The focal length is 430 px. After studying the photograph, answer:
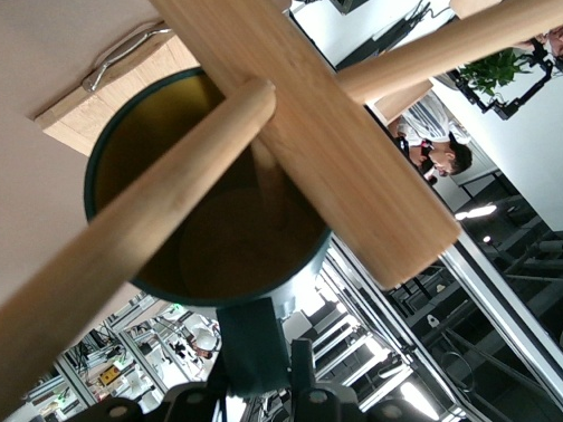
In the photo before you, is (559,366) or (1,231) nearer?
(559,366)

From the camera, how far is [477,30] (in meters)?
0.09

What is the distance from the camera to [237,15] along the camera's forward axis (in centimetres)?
9.9

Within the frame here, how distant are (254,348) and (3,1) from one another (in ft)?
1.08

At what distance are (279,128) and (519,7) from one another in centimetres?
5.6

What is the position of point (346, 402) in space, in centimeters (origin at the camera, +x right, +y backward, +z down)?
(1.9, -12.2, 5.5)

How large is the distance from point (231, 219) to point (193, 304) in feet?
0.23

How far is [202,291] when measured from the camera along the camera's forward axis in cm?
16.6

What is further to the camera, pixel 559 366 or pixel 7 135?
pixel 559 366

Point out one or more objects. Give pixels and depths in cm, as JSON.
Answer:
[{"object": "thick post", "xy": [289, 113], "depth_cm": 9.9}]

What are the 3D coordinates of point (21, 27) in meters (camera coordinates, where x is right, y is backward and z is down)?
(-0.203, -0.343, -0.144)

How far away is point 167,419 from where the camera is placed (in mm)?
109

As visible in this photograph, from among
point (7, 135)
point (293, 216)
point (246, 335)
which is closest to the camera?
point (246, 335)

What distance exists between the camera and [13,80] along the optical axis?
38.3cm

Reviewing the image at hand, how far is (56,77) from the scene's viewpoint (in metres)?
0.41

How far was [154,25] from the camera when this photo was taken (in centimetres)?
44.1

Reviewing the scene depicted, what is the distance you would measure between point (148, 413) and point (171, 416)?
0.01m

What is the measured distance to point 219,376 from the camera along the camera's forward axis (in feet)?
0.43
